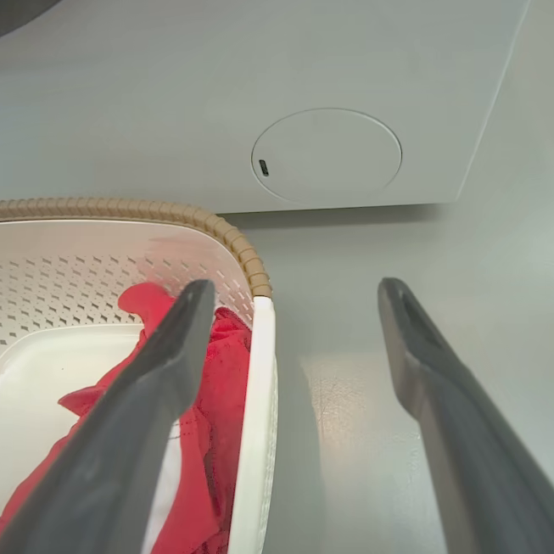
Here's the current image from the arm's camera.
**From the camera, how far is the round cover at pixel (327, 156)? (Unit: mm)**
322 mm

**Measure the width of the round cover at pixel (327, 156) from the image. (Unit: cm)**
11.4 cm

